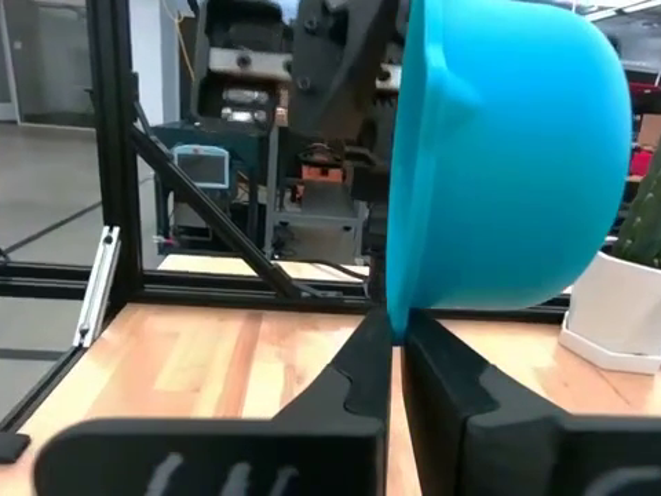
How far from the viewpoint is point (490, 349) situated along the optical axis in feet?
1.81

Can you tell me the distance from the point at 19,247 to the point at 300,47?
3123 mm

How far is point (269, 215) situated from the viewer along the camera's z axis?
2568mm

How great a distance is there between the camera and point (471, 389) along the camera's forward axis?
6.5 centimetres

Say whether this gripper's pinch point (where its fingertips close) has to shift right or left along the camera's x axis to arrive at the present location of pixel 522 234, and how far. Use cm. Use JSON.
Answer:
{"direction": "right", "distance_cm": 2.5}

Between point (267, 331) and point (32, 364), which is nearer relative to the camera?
point (267, 331)

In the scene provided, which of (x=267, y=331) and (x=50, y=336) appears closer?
(x=267, y=331)

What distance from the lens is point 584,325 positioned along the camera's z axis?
0.54 metres

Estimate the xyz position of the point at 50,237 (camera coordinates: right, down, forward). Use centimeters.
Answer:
(-178.7, -6.6, 288.0)

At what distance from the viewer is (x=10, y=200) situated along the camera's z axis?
137.66 inches

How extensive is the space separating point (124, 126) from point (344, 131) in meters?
0.42

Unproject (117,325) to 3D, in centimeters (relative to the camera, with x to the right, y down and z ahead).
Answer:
(-25.8, 9.4, 54.6)

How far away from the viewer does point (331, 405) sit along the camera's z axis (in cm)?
6.0

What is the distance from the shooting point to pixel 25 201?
3495 millimetres

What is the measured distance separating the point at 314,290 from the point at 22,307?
2150 millimetres

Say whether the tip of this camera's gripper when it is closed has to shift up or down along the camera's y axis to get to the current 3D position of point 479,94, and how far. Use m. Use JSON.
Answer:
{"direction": "up", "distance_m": 0.048}

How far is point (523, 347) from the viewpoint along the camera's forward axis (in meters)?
0.56

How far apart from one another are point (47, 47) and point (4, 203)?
199.2 centimetres

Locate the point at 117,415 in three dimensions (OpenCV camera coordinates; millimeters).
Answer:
(-191, 150, 403)

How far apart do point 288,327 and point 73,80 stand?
515.1 centimetres

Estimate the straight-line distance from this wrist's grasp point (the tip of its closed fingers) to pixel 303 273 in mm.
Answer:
605

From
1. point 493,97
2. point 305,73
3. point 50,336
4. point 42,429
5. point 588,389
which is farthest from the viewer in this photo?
point 50,336

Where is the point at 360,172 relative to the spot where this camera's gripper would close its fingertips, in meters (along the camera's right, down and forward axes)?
(0.007, -0.071, 0.201)

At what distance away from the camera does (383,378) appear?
6.9 centimetres

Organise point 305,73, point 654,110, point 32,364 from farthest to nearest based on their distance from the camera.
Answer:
point 654,110
point 32,364
point 305,73

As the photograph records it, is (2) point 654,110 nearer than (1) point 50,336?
No

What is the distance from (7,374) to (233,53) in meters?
1.99
